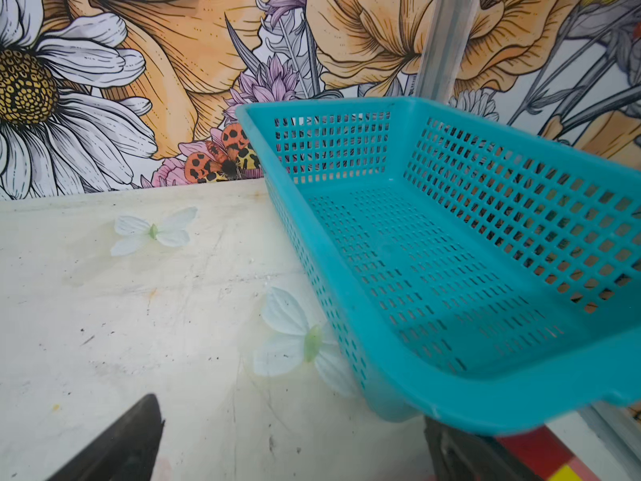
distance left right from fingers to the blue basket at pixel x=491, y=254? No need to be exact. right: 210 millimeters
The blue basket at pixel x=491, y=254 — how far ahead of the fingertips along the approach axis? No need to be exact. about 187 millimeters
